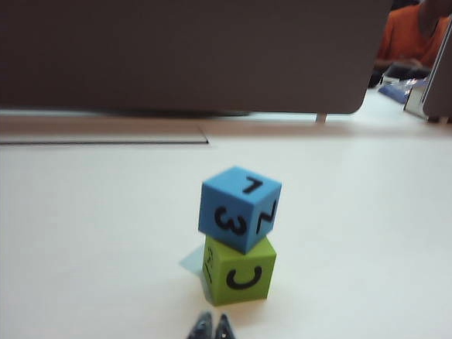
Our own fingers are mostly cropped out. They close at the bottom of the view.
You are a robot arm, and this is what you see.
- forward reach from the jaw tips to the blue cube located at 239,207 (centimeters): 16.8
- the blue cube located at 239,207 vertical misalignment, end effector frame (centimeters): 6.8 down
